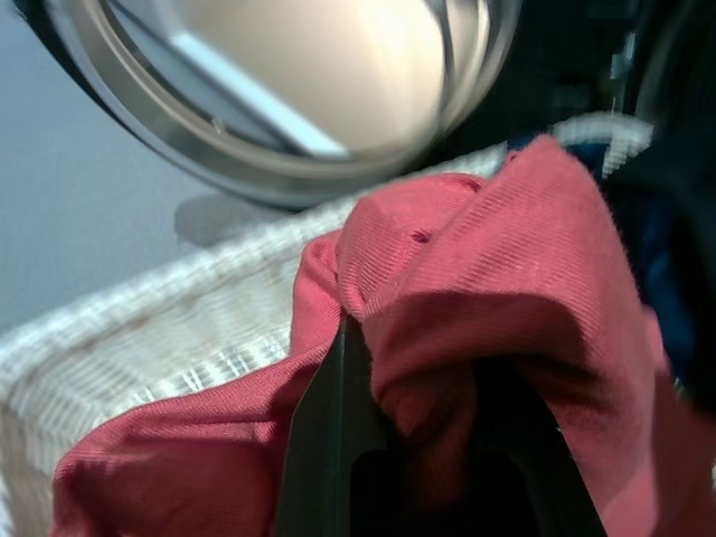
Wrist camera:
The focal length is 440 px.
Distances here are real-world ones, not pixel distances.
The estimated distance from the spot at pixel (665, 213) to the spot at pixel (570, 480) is 10.2 in.
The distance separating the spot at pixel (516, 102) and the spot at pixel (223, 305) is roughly 9.7 in.
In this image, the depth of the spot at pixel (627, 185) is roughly 10.8 in.
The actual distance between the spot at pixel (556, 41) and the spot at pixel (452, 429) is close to 11.4 in.
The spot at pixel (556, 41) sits 10.8 in from the camera.
